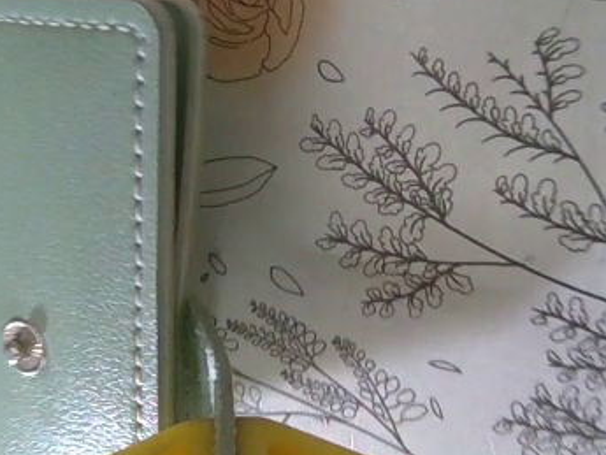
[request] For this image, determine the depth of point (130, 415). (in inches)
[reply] 4.5 in
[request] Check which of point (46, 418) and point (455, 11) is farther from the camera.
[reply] point (46, 418)
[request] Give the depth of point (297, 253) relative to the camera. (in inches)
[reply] 4.7 in
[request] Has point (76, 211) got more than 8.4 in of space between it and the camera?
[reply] no
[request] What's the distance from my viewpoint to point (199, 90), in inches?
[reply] 4.3 in
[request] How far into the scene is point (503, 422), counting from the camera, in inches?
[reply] 4.6 in
